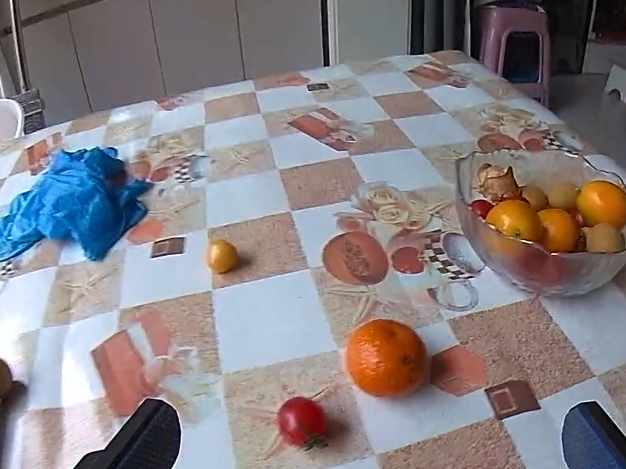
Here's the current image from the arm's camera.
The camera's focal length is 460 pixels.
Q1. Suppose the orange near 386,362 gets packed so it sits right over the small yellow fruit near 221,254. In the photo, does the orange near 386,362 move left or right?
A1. left

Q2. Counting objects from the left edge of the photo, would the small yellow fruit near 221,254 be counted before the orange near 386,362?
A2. yes

